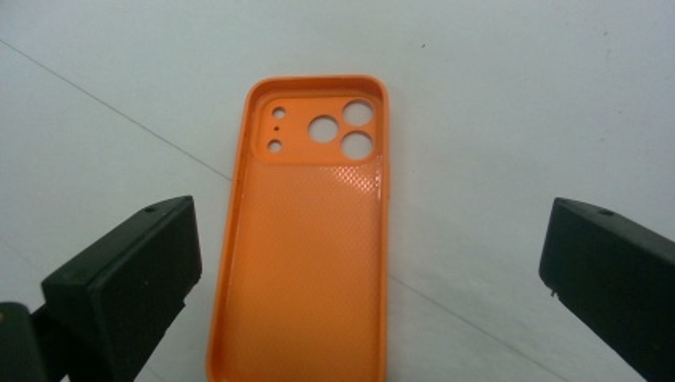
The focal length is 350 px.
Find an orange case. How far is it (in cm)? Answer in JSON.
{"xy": [298, 330], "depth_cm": 15.4}
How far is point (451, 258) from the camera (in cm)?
15.7
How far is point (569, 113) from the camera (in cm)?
17.6
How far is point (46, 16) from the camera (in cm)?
24.6
